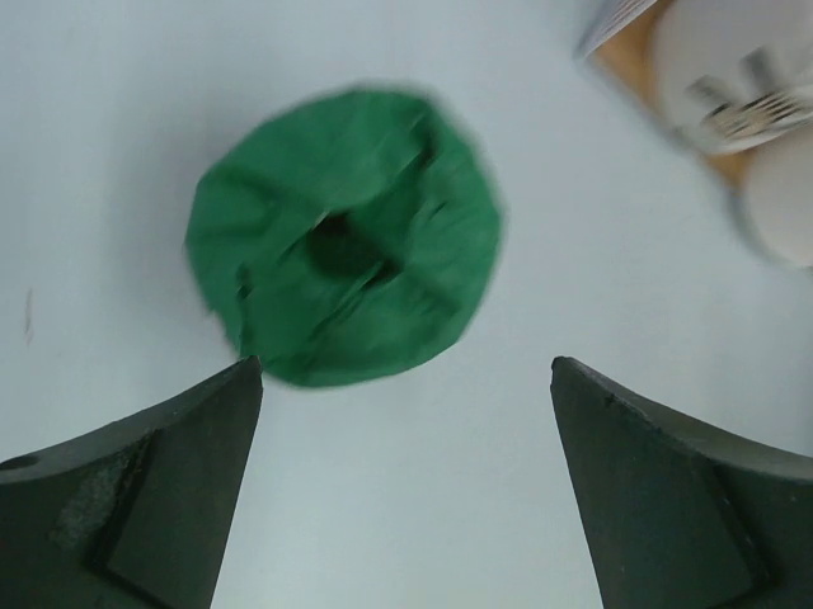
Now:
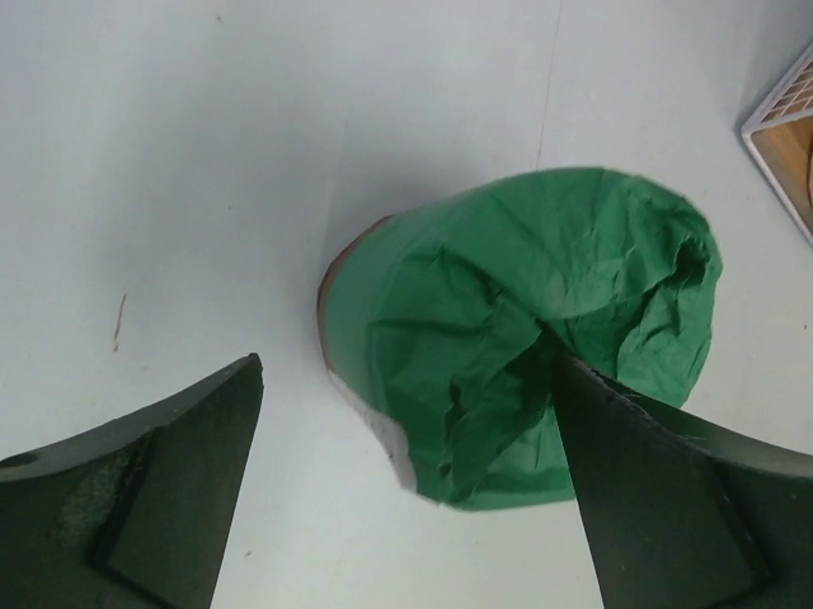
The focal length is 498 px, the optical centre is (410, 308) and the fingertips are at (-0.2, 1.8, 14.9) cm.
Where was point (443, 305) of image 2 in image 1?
[228, 213]
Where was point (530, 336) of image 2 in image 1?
[307, 224]
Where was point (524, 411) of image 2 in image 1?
[331, 293]
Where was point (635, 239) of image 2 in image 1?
[384, 133]
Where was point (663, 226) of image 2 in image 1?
[408, 120]
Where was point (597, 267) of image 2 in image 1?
[358, 161]
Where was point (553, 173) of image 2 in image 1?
[317, 99]
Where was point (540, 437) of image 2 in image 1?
[364, 319]
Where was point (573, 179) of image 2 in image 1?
[332, 101]
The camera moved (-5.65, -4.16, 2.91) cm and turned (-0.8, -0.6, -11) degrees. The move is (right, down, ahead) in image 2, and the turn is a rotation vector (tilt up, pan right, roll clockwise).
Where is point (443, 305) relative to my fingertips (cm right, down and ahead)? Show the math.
In image 1: (228, 213)
Lens distortion: small
With the camera's turn undone = (228, 213) rotated by (0.8, 0.6, 11) degrees = (255, 174)
Disparity in x = 255 - 443 = -188 px
Pixels from centre = 255 - 410 = -155 px
Depth = (focal length * move right - pixels from centre * move ahead) / disparity = (498 * (-5.65) - (-155) * 2.91) / (-188) = (-2813.7 - (-451.05)) / (-188) = -2362.65 / (-188) = 12.6 cm
Right of the camera = (x - centre x) * depth / focal length = (443 - 410) * 12.6 / 498 = 0.8 cm
Down from the camera = (y - centre y) * depth / focal length = (305 - 308) * 12.6 / 498 = -0.1 cm
Offset = (right, down, depth) - fingertips = (0.8, -0.1, 12.6) - (-0.2, 1.8, 14.9) = (1.0, -1.9, -2.3) cm
Is that point where the fingertips would close? no
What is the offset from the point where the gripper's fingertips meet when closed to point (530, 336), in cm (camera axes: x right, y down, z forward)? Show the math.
In image 1: (307, 224)
Lens distortion: small
With the camera's turn undone = (307, 224) rotated by (0.8, 0.6, 11) degrees = (331, 199)
Disparity in x = 331 - 530 = -199 px
Pixels from centre = 331 - 410 = -79 px
Depth = (focal length * move right - pixels from centre * move ahead) / disparity = (498 * (-5.65) - (-79) * 2.91) / (-199) = (-2813.7 - (-229.89)) / (-199) = -2583.81 / (-199) = 13.0 cm
Right of the camera = (x - centre x) * depth / focal length = (530 - 410) * 13.0 / 498 = 3.1 cm
Down from the camera = (y - centre y) * depth / focal length = (336 - 308) * 13.0 / 498 = 0.7 cm
Offset = (right, down, depth) - fingertips = (3.1, 0.7, 13.0) - (-0.2, 1.8, 14.9) = (3.3, -1.1, -1.9) cm
Is that point where the fingertips would close? no
